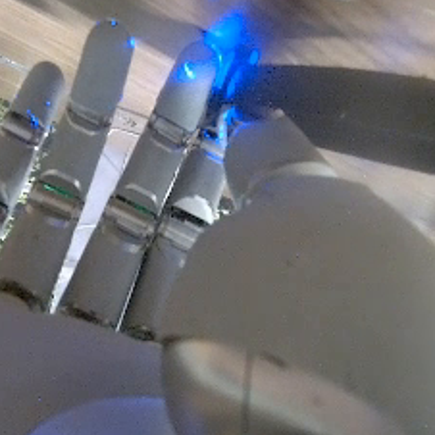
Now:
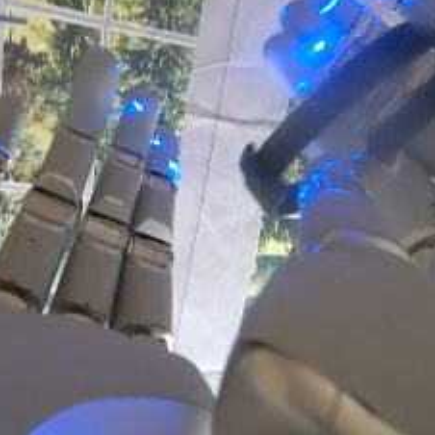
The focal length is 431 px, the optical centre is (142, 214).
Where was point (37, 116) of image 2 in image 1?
out of view
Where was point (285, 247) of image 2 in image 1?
hidden
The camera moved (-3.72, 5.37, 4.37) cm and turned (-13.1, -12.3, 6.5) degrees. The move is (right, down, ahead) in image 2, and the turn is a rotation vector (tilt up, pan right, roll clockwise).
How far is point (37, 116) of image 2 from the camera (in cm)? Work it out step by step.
In image 1: out of view, so can't triangulate
Depth ≈ 51.6 cm
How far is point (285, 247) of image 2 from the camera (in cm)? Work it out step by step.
In image 1: hidden, so can't triangulate
Depth ≈ 65.5 cm
